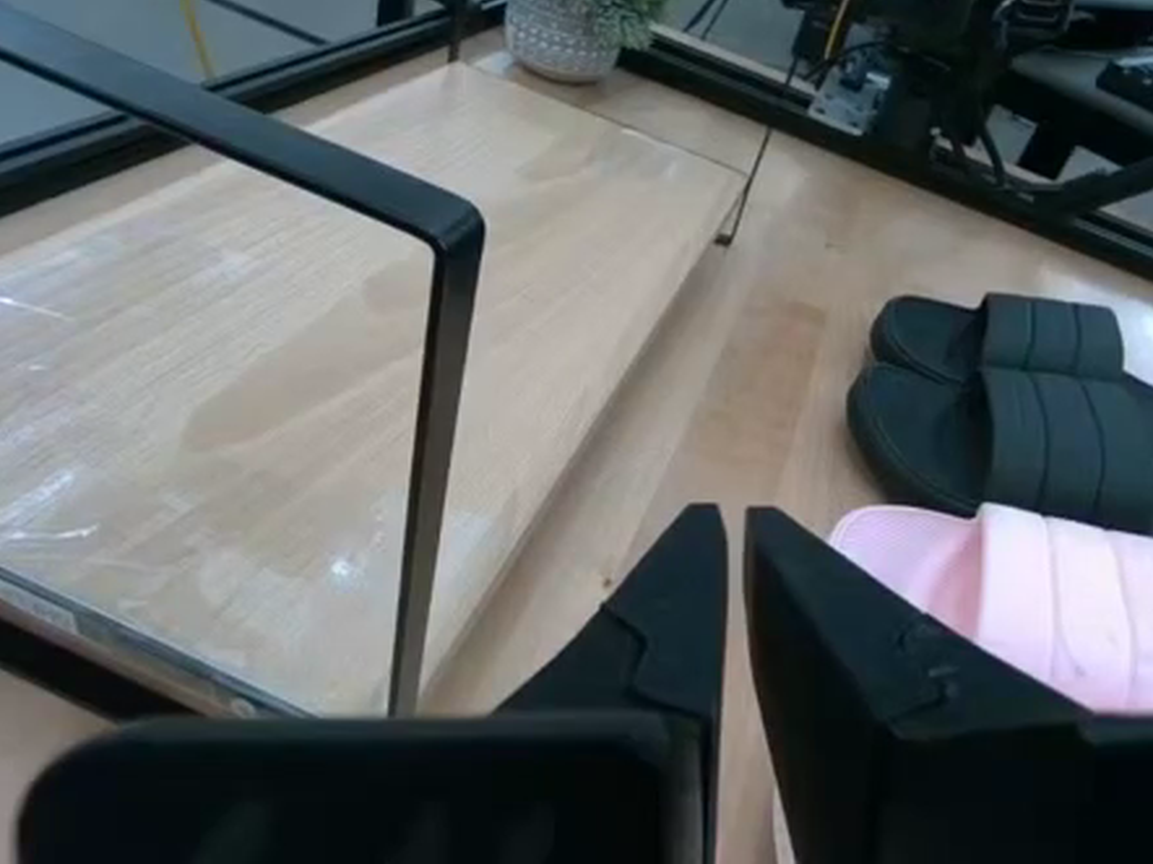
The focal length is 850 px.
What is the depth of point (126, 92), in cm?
10.5
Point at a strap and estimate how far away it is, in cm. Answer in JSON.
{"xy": [1050, 334], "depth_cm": 41.8}
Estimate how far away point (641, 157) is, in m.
0.48
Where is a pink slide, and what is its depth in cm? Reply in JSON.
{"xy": [1060, 592], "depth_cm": 27.7}
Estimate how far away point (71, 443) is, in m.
0.22
